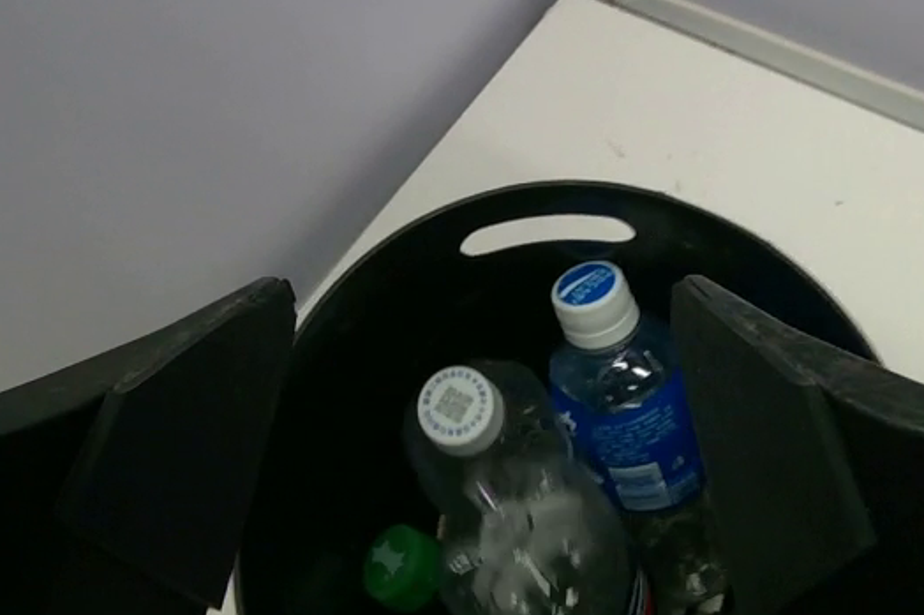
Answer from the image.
Operator: To keep clear of the blue-capped bottle near 618,390, which way should the gripper head, right or left, from the camera's view?
A) left
B) right
Robot: A) left
Operator: If the wrist camera were remounted upside down, on which side of the blue-capped bottle near 618,390 would the gripper show up in its photos, right or left?
A) right
B) left
Robot: A) right
